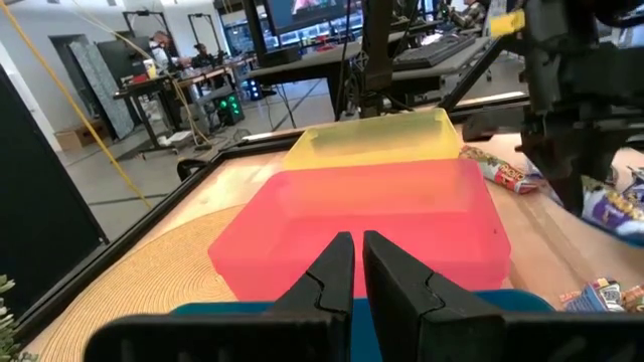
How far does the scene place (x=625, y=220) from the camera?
25.5cm

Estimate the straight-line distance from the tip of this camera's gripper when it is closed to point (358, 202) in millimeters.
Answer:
335

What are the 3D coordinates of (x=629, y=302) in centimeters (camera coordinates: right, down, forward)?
(22.4, 8.6, 23.7)

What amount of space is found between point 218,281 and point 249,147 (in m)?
0.49

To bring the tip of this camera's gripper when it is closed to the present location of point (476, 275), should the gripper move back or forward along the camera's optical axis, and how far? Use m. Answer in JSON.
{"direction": "forward", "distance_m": 0.123}

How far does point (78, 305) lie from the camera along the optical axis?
412 millimetres

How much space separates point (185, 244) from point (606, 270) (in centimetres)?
50.1

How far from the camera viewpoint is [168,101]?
429.4 centimetres

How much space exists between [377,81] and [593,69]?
44.7 centimetres

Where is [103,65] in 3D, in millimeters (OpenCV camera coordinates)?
(-2977, -1607, 4341)

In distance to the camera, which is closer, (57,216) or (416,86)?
(416,86)

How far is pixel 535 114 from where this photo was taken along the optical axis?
28.9 cm

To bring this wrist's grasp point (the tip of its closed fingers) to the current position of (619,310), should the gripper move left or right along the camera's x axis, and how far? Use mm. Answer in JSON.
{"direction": "right", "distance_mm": 195}

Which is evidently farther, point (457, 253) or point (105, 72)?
point (105, 72)

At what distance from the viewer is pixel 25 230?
1950 millimetres

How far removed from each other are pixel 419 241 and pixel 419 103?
764 mm

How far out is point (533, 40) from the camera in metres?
0.28

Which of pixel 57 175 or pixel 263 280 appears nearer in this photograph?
pixel 263 280

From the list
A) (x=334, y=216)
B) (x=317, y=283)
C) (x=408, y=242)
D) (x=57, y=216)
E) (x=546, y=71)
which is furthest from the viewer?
(x=57, y=216)

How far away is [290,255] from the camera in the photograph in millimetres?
400

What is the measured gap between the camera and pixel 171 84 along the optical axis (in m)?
3.98

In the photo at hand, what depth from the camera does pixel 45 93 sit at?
15.130 ft

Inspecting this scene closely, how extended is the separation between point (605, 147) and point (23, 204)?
268.0 cm

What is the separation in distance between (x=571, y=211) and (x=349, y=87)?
1.597 ft

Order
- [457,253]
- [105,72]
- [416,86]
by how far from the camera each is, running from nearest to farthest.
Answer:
[457,253]
[416,86]
[105,72]

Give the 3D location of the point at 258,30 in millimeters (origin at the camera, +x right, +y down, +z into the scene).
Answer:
(-257, -599, 1257)

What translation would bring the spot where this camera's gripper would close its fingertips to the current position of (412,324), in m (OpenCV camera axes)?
(0.007, 0.008, -0.046)
